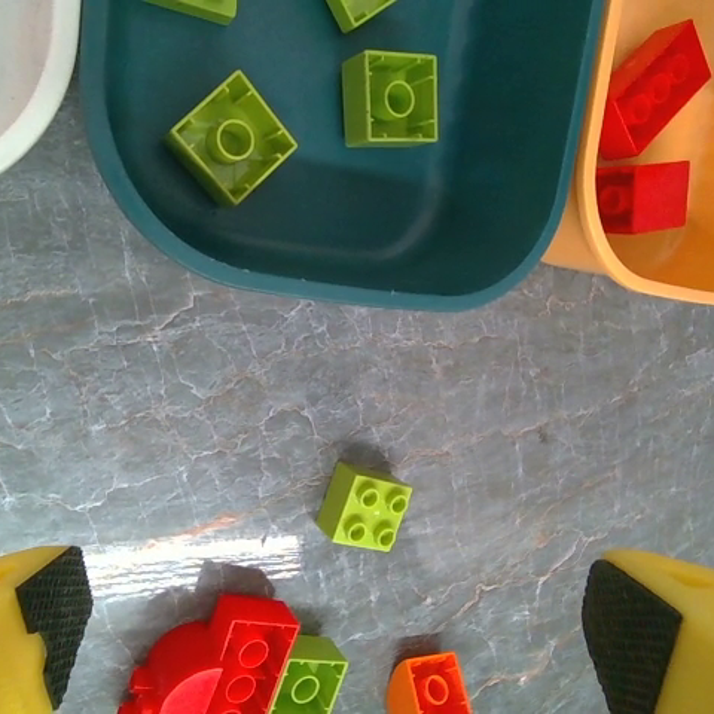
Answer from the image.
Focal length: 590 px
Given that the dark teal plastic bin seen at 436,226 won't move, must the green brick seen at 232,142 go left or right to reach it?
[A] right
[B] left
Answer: A
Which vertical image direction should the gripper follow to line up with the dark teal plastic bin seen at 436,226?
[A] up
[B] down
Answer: A
